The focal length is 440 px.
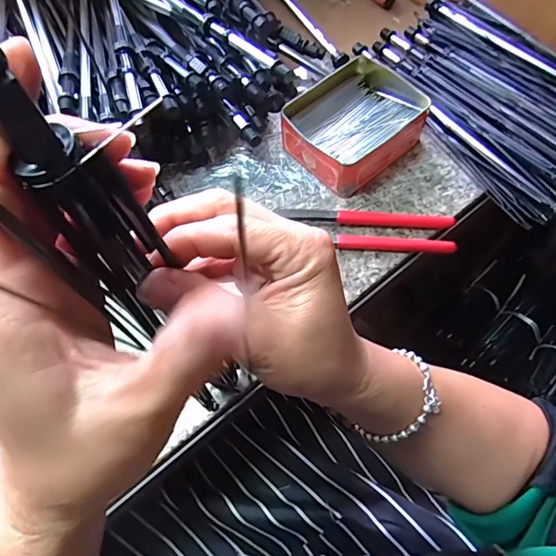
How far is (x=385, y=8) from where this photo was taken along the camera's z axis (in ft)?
1.96

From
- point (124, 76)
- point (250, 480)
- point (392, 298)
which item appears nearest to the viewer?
point (124, 76)

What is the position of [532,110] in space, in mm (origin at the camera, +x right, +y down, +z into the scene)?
(258, -170, 449)

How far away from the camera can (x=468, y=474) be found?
0.27 m

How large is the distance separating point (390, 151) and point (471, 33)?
0.20 m

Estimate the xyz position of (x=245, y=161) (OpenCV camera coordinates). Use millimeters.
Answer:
(-34, -122, 460)

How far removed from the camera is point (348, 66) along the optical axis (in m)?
0.46

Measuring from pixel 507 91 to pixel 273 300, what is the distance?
0.42 meters

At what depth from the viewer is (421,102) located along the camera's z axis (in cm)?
42.8

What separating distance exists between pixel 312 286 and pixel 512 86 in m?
0.42

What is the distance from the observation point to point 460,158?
0.45 meters

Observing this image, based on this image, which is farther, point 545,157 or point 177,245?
point 545,157

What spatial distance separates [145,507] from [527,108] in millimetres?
565

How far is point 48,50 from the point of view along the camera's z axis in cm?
44.2

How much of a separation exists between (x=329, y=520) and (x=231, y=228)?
0.35 meters

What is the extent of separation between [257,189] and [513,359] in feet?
2.59

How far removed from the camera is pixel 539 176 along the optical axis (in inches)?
15.91

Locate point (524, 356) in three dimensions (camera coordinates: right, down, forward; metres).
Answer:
(0.536, 0.171, 0.959)

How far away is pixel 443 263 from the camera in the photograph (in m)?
1.01

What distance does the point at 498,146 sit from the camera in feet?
1.41

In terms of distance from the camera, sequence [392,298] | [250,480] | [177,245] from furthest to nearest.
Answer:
[392,298] > [250,480] > [177,245]

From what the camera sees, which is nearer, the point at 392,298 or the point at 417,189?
the point at 417,189

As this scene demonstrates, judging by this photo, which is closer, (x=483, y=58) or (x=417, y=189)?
(x=417, y=189)
